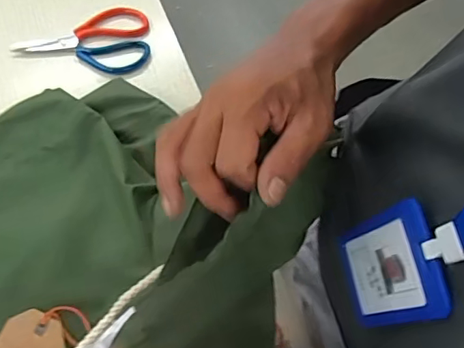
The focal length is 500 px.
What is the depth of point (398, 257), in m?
0.326
